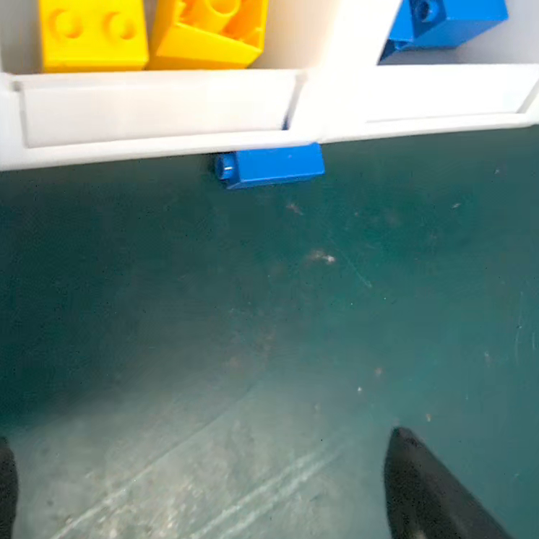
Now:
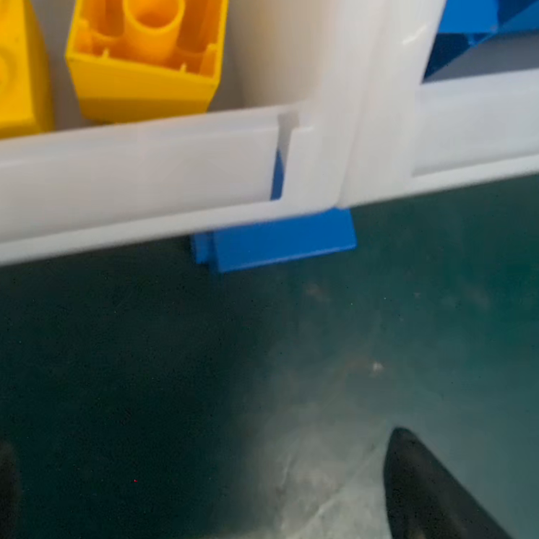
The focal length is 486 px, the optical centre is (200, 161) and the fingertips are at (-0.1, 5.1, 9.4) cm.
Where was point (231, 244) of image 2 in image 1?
[248, 162]
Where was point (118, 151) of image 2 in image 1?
[200, 87]
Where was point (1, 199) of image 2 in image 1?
[128, 110]
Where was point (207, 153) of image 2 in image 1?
[250, 95]
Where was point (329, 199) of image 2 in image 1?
[315, 135]
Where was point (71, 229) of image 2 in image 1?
[163, 136]
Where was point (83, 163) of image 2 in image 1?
[181, 91]
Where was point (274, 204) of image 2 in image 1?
[283, 133]
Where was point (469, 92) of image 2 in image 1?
[399, 75]
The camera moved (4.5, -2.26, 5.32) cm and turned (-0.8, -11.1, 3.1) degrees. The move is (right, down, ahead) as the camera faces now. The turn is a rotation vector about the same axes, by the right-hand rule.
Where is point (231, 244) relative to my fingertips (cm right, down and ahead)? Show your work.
Match in image 1: (248, 162)
Lens distortion: small
Without the rotation = (248, 162) rotated by (0.8, 11.1, -3.1) degrees = (346, 150)
Shift in x = 346 - 231 = 115 px
Pixels from centre = 346 - 200 = 146 px
Depth = (focal length · move right - pixels from centre · move ahead) / shift = (486 · 4.5 - 146 · 5.32) / 115 = (2187 - 776.72) / 115 = 1410.28 / 115 = 12.3 cm
Right of the camera ≈ 0.8 cm
Down from the camera ≈ 1.9 cm
Offset = (right, down, depth) - fingertips = (0.8, 1.9, 12.3) - (-0.1, 5.1, 9.4) = (0.9, -3.2, 2.9) cm
Is that point where the fingertips would close? no
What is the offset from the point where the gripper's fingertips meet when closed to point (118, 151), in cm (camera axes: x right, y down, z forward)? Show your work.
Match in image 1: (200, 87)
Lens distortion: small
Without the rotation = (200, 87) rotated by (0.8, 11.1, -3.1) degrees = (291, 76)
Shift in x = 291 - 118 = 173 px
Pixels from centre = 291 - 200 = 91 px
Depth = (focal length · move right - pixels from centre · move ahead) / shift = (486 · 4.5 - 91 · 5.32) / 173 = (2187 - 484.12) / 173 = 1702.88 / 173 = 9.8 cm
Right of the camera = (x - centre x) · depth / focal length = (118 - 200) · 9.8 / 486 = -1.7 cm
Down from the camera = (y - centre y) · depth / focal length = (151 - 161) · 9.8 / 486 = -0.2 cm
Offset = (right, down, depth) - fingertips = (-1.7, -0.2, 9.8) - (-0.1, 5.1, 9.4) = (-1.6, -5.3, 0.4) cm
Is that point where the fingertips would close? no
